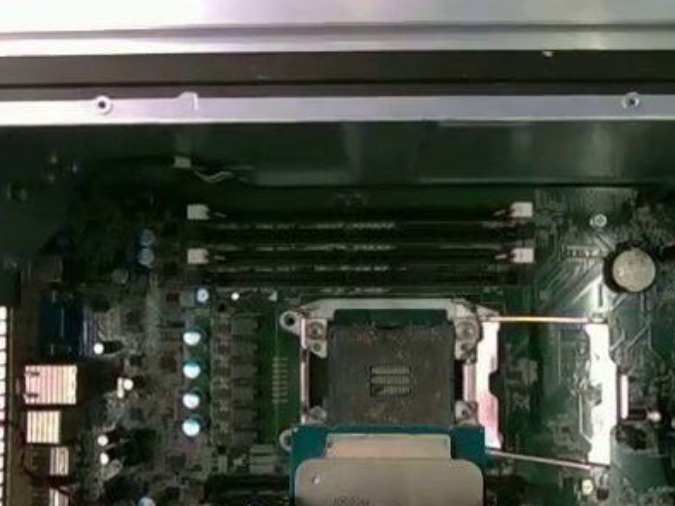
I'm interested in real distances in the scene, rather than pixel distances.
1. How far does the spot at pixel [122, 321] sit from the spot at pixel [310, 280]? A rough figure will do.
about 9cm
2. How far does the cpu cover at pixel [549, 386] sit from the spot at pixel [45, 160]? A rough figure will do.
about 24cm
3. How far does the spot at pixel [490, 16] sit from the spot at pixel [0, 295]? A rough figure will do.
about 27cm
